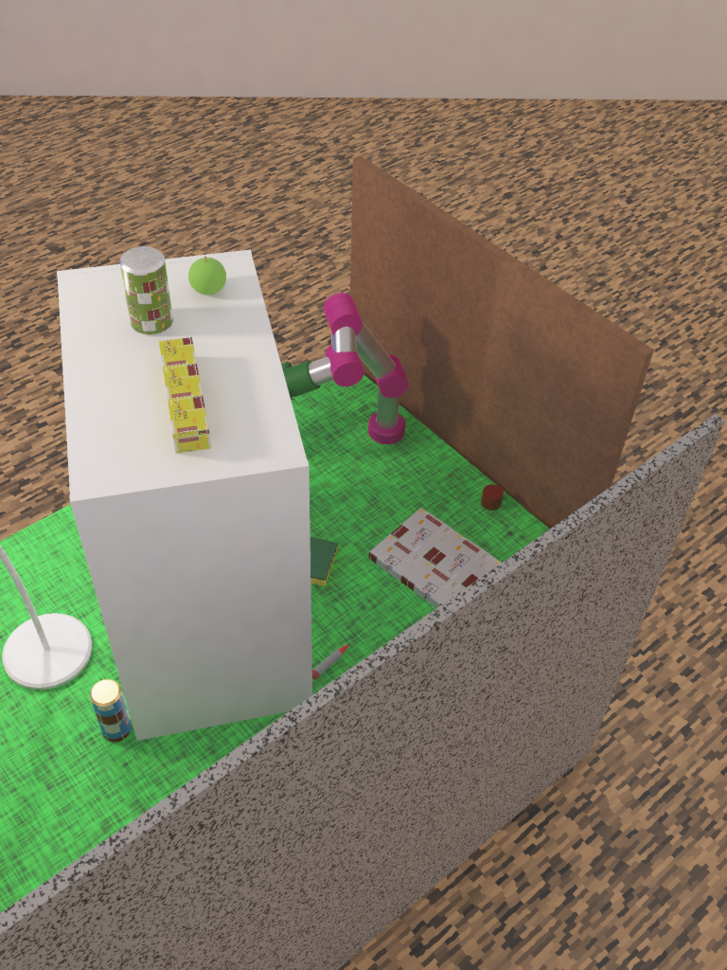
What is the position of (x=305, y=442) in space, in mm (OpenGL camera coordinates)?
(-133, 97, -2337)

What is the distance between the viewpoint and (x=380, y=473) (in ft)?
7.481

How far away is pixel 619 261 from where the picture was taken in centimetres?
390.3

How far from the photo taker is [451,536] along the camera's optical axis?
213.7 centimetres

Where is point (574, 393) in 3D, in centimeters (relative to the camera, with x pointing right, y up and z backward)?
(40.2, 17.4, -194.4)

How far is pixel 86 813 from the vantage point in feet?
5.690

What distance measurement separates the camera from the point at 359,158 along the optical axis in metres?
2.145

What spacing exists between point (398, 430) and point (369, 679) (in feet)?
3.444

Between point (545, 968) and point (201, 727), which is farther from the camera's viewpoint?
point (545, 968)

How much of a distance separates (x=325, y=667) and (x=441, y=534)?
40.0 cm

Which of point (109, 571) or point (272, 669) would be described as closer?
point (109, 571)

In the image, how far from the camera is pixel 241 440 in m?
1.427

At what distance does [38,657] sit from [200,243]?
234.6 centimetres

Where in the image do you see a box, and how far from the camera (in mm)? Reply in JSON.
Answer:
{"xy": [185, 396], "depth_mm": 1428}

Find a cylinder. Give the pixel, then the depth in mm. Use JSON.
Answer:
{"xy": [491, 497], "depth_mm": 2193}

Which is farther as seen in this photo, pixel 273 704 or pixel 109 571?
pixel 273 704

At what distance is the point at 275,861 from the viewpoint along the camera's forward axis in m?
1.527

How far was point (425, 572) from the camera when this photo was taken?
2.072 m

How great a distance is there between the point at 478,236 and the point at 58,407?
70.75 inches
